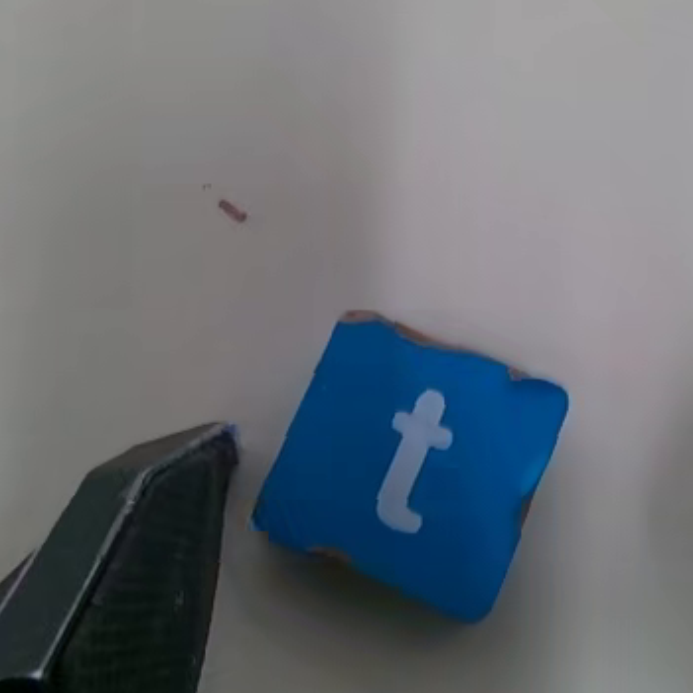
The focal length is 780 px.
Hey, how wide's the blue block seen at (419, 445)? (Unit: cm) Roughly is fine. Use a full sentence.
To grasp the blue block seen at (419, 445), the gripper must open about 3 cm.
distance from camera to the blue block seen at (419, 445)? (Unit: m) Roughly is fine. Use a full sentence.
From where the picture was taken, the blue block seen at (419, 445) is about 0.10 m away.
